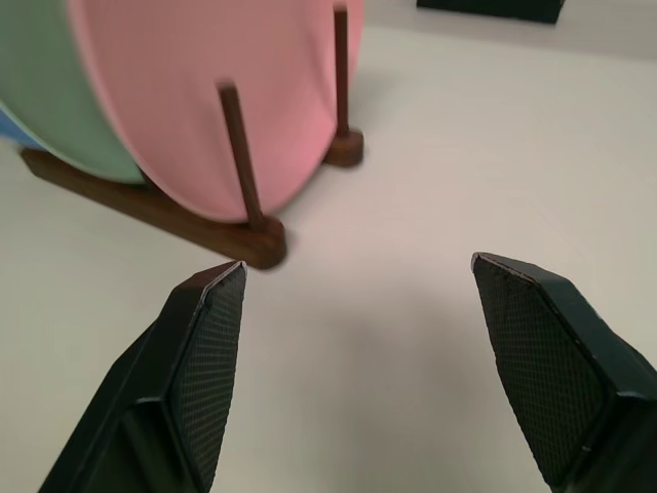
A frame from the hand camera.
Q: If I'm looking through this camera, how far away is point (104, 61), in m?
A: 0.131 m
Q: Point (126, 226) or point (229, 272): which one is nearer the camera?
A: point (229, 272)
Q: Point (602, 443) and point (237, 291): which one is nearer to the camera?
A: point (602, 443)
